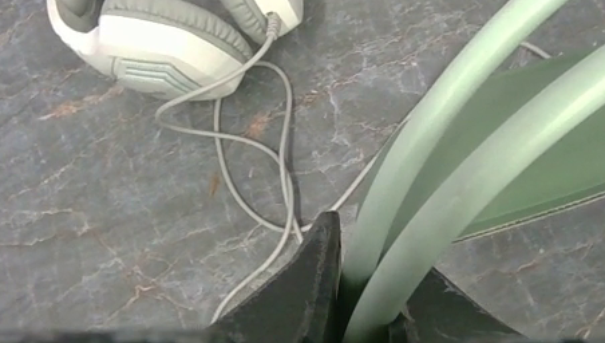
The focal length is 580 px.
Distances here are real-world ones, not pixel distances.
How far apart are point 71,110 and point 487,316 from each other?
1.538ft

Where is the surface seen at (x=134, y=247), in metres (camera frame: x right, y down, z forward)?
(-0.126, 0.057, 0.460)

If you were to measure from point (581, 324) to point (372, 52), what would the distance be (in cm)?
24.8

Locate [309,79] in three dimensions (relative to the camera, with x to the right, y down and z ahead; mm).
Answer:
(7, -72, 452)

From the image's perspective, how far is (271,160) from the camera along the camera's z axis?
1.468 ft

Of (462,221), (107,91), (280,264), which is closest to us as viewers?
(462,221)

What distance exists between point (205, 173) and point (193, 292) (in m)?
0.090

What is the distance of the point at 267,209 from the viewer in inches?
17.36

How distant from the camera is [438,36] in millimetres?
435

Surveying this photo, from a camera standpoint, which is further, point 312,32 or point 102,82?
point 102,82

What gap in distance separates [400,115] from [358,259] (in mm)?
340

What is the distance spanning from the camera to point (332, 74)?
1.472 feet

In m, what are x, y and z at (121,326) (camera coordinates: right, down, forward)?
(-0.133, 0.114, 0.450)

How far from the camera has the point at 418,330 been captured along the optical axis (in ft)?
0.259

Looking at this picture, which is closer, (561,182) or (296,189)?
(561,182)

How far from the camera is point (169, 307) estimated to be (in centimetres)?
44.5

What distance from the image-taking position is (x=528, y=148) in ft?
0.254

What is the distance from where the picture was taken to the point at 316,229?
0.134m

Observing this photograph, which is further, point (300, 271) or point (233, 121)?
point (233, 121)

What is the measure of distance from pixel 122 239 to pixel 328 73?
20.4 centimetres

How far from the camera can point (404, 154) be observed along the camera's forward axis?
0.314 ft

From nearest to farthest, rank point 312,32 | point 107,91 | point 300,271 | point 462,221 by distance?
point 462,221, point 300,271, point 312,32, point 107,91

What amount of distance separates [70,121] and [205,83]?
0.160m
